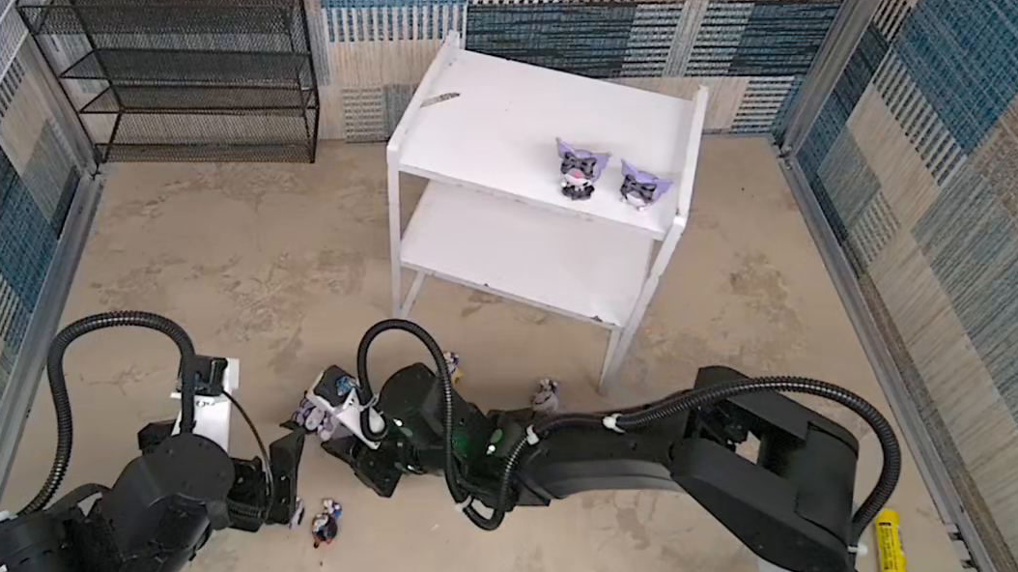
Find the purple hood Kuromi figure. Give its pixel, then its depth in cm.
(637, 188), 68.0 cm
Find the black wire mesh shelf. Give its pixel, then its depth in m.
(170, 65), 1.140 m
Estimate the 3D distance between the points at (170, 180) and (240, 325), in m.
0.32
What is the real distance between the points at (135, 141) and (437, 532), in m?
0.81
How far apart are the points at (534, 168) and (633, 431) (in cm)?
29.1
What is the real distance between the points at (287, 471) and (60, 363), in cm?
20.8
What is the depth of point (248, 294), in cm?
105.2
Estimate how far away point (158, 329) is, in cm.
49.6
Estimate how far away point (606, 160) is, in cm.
67.6
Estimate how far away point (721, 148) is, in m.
1.25
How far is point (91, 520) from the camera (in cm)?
49.8
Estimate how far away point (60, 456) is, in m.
0.54
